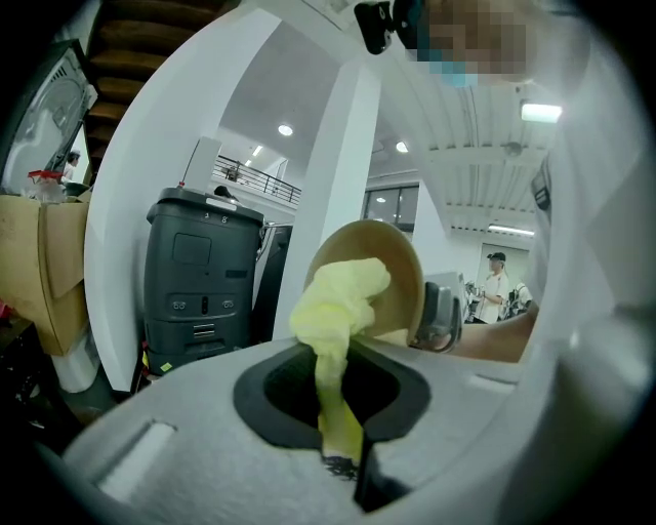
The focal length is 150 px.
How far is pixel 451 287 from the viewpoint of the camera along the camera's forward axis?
145mm

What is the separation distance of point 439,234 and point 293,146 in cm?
544.9

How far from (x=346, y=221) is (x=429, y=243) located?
190.64 inches

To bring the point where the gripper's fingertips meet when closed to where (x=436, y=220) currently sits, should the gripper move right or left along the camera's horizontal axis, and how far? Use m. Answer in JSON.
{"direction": "right", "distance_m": 3.384}

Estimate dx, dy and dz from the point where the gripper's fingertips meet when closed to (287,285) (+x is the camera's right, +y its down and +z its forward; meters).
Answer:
(-0.197, 0.073, 0.605)

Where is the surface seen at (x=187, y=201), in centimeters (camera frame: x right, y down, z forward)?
(-55.4, -22.8, 46.5)

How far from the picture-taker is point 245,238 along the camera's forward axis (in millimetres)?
714

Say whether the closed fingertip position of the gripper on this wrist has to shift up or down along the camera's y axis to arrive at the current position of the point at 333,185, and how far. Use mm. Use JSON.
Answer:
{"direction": "up", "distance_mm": 345}

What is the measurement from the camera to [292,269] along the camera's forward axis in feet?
2.284

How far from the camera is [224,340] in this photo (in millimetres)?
682

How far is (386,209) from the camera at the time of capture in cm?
577.0

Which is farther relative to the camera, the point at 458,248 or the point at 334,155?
the point at 458,248

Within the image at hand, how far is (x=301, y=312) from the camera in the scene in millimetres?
95

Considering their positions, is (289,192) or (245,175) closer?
(245,175)

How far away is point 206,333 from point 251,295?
31.5 cm

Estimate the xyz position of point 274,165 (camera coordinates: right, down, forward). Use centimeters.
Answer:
(-187.1, -329.4, 480.5)

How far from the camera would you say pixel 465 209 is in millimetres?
2691

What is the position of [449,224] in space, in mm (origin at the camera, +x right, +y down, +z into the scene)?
(3420, -983, 3626)

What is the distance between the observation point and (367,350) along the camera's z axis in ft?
0.249

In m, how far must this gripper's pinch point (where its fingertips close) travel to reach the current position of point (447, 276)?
0.141

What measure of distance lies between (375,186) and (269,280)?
5872mm

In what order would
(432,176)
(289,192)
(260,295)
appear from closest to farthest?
(260,295) < (432,176) < (289,192)

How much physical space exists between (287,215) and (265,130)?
2.935 metres

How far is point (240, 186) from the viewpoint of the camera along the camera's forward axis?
14.090 ft

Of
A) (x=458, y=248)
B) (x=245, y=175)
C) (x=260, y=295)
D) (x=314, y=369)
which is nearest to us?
(x=314, y=369)

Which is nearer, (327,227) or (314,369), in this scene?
(314,369)

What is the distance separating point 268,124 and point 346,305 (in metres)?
5.539
